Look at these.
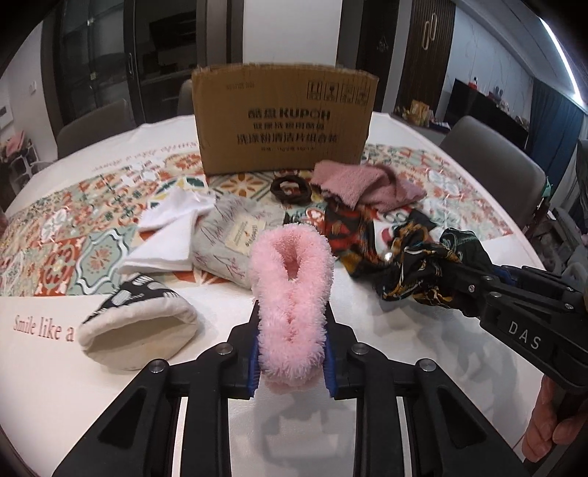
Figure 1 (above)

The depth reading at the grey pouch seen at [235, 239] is 201 millimetres.
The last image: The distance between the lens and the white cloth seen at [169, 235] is 198 millimetres.
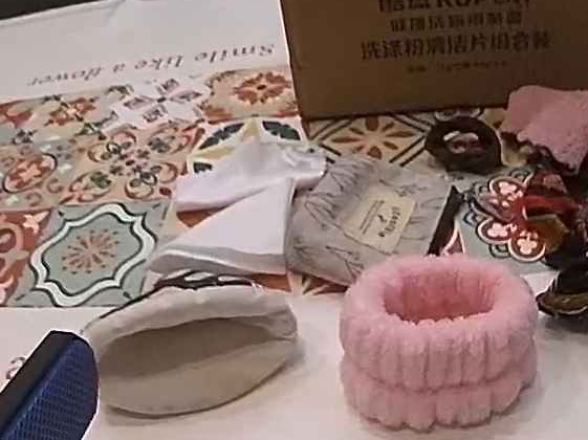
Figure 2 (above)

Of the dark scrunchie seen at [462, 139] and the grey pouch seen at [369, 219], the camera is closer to the grey pouch.
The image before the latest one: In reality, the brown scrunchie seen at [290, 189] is 51 millimetres wide.
